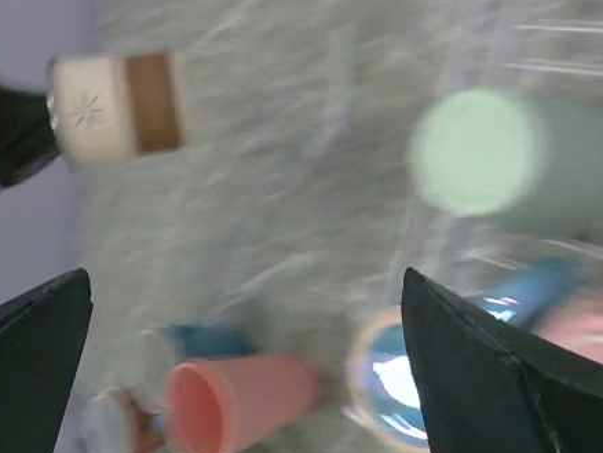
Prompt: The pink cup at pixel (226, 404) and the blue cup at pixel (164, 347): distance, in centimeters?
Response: Looks like 13.7 cm.

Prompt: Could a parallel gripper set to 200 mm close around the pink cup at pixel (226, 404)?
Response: Yes

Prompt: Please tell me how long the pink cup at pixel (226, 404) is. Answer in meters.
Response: That's around 0.141 m.

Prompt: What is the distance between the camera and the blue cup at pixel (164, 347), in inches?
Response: I'd say 21.6 in.

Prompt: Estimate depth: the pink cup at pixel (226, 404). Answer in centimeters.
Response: Roughly 43.3 cm from the viewpoint.

